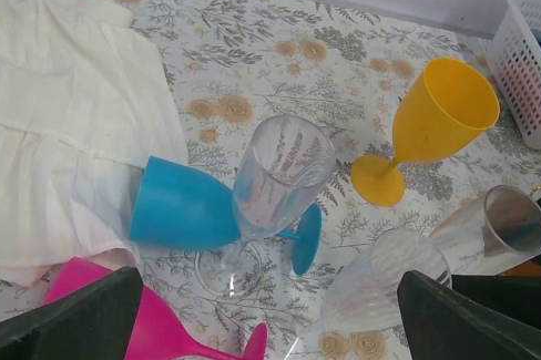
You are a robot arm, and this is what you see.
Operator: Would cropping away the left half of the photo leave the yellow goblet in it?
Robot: Yes
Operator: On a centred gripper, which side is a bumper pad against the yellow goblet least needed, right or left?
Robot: Left
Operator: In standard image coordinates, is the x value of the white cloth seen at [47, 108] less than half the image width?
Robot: Yes
